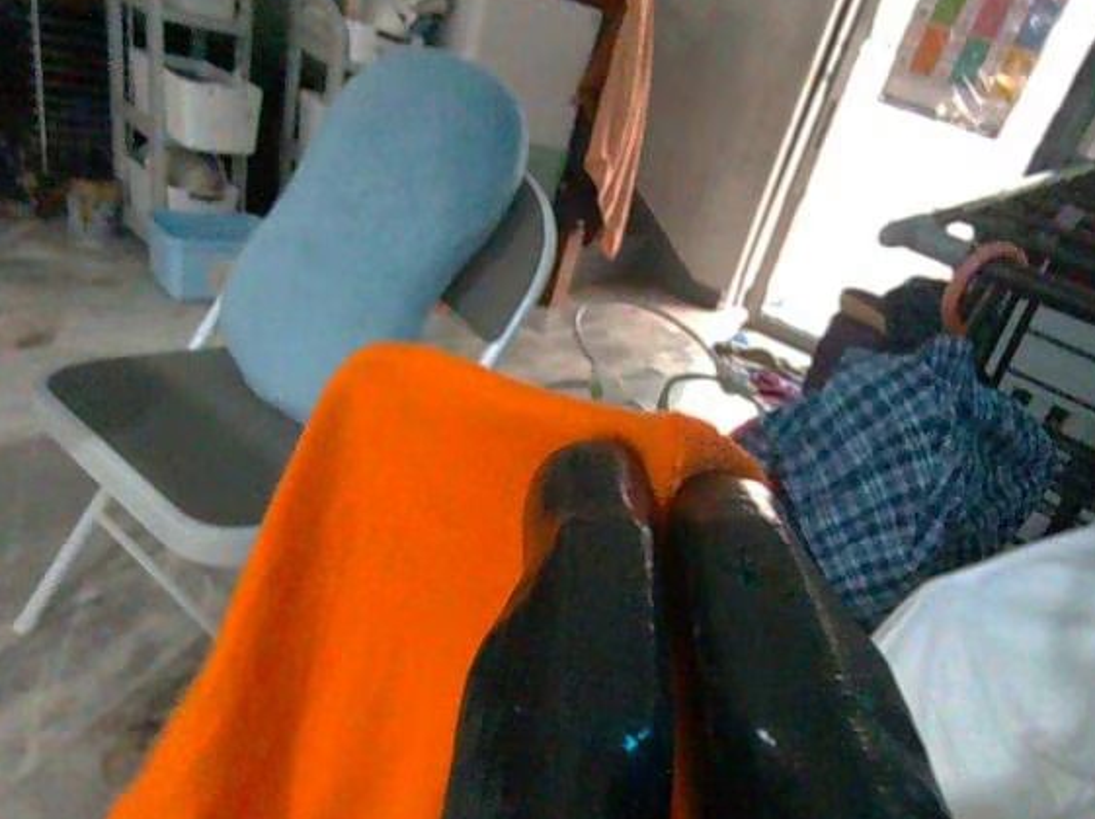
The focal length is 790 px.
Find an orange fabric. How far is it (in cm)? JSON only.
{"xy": [293, 777], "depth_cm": 15.4}
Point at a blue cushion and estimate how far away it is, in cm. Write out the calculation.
Position in the image: (406, 178)
Opposite edges: (261, 394), (479, 68)
Size in the image = √((479 − 261)² + (394 − 68)²) = 392 px
Physical size ≈ 46.3 cm
Depth = focal length × physical size ÷ size in the image = 790 × 46.3 ÷ 392 = 93.3 cm
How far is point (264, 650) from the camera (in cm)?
15.1
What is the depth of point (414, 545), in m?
0.134
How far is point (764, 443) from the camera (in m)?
0.637
